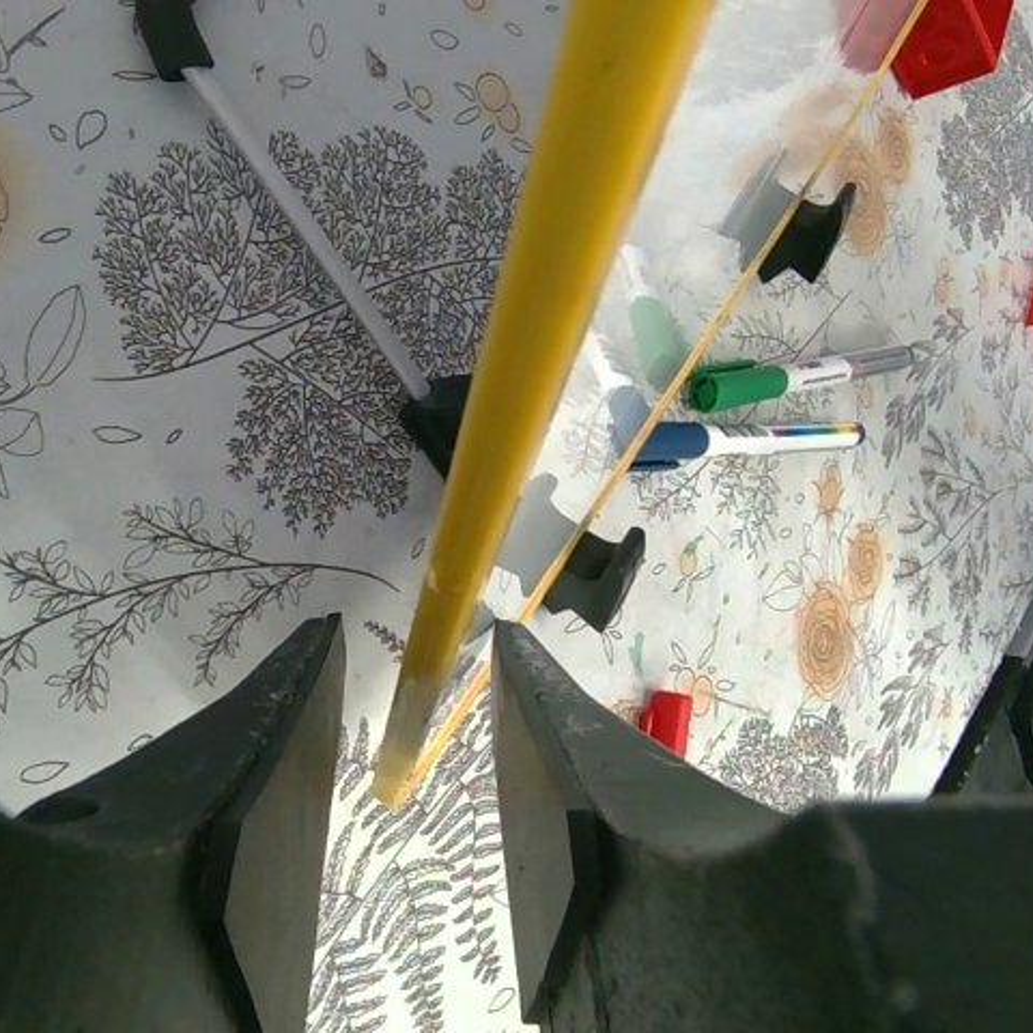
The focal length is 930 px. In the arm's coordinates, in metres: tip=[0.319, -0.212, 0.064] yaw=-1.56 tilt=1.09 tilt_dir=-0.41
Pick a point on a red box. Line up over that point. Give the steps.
Red box: at (950, 52)
Spot straight below the gripper: (254, 630)
Offset right in the picture ≈ 0.285 m
Offset up in the picture ≈ 0.221 m
Picture right, in the arm's axes = (cos(yaw), sin(yaw)) = (cos(-1.56), sin(-1.56)) = (0.011, -1.000)
Picture up, in the arm's axes = (-sin(yaw), cos(yaw)) = (1.000, 0.011)
Move = offset right × picture right + offset up × picture up = 0.285 × (0.011, -1.000) + 0.221 × (1.000, 0.011) = (0.224, -0.283) m
Target = tip + move = (0.319, -0.212) + (0.224, -0.283) = (0.543, -0.495) m
Length of the move = √(0.224² + (-0.283)²) = 0.361 m
Lined up before moving (within 0.02 m)? 0.361 ≥ 0.02, so no
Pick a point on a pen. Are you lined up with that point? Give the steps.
Pen: at (728, 386)
Spot straight below the gripper: (254, 630)
Offset right in the picture ≈ 0.156 m
Offset up in the picture ≈ 0.071 m
Picture right, in the arm's axes = (cos(yaw), sin(yaw)) = (cos(-1.56), sin(-1.56)) = (0.011, -1.000)
Picture up, in the arm's axes = (-sin(yaw), cos(yaw)) = (1.000, 0.011)
Move = offset right × picture right + offset up × picture up = 0.156 × (0.011, -1.000) + 0.071 × (1.000, 0.011) = (0.073, -0.155) m
Target = tip + move = (0.319, -0.212) + (0.073, -0.155) = (0.392, -0.367) m
Length of the move = √(0.073² + (-0.155)²) = 0.171 m
Lined up (within 0.02 m)? 0.171 ≥ 0.02, so no
